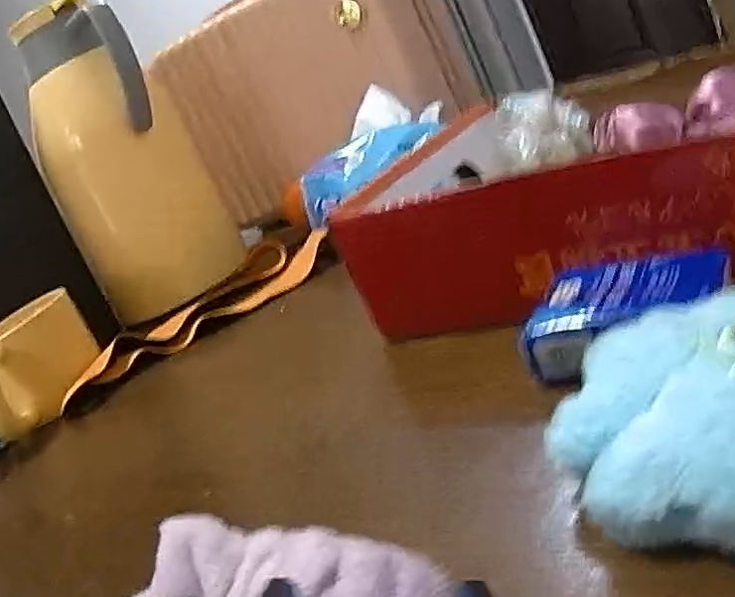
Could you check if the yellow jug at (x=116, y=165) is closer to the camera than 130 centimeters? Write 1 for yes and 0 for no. 1
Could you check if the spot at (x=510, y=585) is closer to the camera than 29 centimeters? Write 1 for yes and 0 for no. 1
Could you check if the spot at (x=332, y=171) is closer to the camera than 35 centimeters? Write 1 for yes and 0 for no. 0
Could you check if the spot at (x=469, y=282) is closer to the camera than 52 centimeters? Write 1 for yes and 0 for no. 1
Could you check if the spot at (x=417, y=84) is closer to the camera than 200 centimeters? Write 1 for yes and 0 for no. 1
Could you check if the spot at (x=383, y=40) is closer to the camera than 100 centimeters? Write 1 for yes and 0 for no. 1
